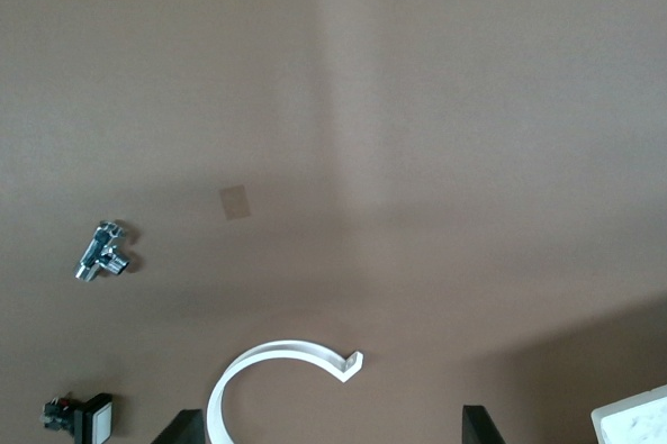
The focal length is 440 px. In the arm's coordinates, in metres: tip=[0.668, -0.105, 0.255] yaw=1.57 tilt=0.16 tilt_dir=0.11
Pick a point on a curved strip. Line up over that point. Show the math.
Curved strip: at (218, 416)
Going straight down, the gripper lands at: (347, 249)
Error right in the picture: about -0.137 m
Error up in the picture: about -0.172 m
Picture right, in the arm's axes = (cos(yaw), sin(yaw)) = (cos(1.57), sin(1.57)) = (0.001, 1.000)
Picture up, in the arm's axes = (-sin(yaw), cos(yaw)) = (-1.000, 0.001)
Move = error right * picture right + error up * picture up = -0.137 * (0.001, 1.000) + (-0.172) * (-1.000, 0.001) = (0.172, -0.137) m
Target = tip + move = (0.668, -0.105) + (0.172, -0.137) = (0.840, -0.242) m
Length of the move = sqrt(0.172^2 + (-0.137)^2) = 0.220 m
Lined up before the move (within 0.02 m)? 0.220 >= 0.02, so no
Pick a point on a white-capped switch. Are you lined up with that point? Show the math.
White-capped switch: at (79, 420)
Going straight down, the gripper lands at: (347, 249)
Error right in the picture: about -0.263 m
Error up in the picture: about -0.157 m
Picture right, in the arm's axes = (cos(yaw), sin(yaw)) = (cos(1.57), sin(1.57)) = (0.001, 1.000)
Picture up, in the arm's axes = (-sin(yaw), cos(yaw)) = (-1.000, 0.001)
Move = error right * picture right + error up * picture up = -0.263 * (0.001, 1.000) + (-0.157) * (-1.000, 0.001) = (0.157, -0.263) m
Target = tip + move = (0.668, -0.105) + (0.157, -0.263) = (0.825, -0.368) m
Length of the move = sqrt(0.157^2 + (-0.263)^2) = 0.306 m
Lined up (within 0.02 m)? 0.306 >= 0.02, so no
